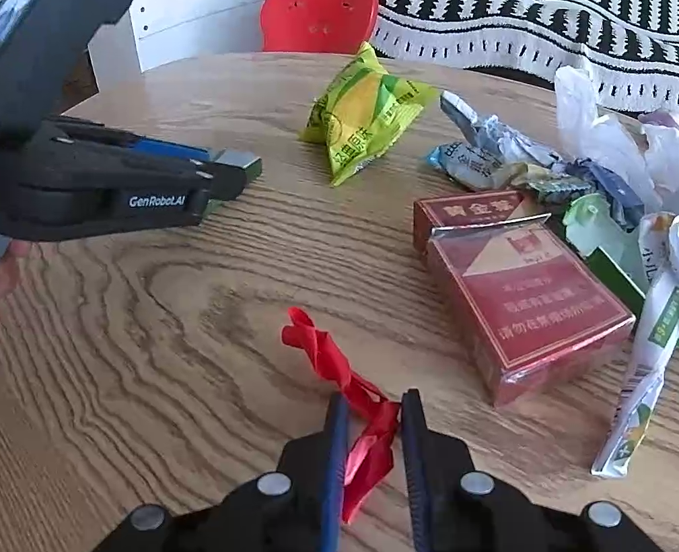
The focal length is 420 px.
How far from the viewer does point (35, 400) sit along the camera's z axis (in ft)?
0.46

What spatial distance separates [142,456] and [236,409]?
0.04 meters

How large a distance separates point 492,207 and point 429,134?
5.03 inches

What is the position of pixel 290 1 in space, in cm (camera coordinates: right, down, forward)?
(-14.3, -72.1, 90.5)

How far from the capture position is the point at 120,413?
0.444 feet

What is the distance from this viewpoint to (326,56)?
44.3 cm

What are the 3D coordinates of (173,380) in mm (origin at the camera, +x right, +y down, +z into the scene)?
(-64, 39, 145)

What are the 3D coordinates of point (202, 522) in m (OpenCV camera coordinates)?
(-0.027, 0.046, 0.066)

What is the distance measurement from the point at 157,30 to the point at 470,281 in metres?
1.35

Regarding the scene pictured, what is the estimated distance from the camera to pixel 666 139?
18.0 centimetres

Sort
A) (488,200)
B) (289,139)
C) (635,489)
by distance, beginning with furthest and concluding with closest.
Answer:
(289,139) > (488,200) > (635,489)

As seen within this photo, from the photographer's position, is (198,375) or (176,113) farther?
(176,113)

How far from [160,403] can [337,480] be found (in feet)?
0.29

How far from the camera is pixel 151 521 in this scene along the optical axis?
0.199ft

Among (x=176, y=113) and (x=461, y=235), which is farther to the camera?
(x=176, y=113)

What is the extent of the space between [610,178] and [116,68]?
57.08 inches

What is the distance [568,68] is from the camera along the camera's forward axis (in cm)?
23.3

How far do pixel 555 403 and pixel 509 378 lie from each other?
0.03 m

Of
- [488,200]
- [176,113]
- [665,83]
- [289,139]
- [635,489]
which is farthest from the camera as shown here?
[665,83]

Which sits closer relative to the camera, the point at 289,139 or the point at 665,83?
the point at 289,139

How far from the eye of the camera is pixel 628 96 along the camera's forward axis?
67.4 cm

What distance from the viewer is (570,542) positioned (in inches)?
2.20

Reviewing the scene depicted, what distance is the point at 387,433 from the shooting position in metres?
0.11
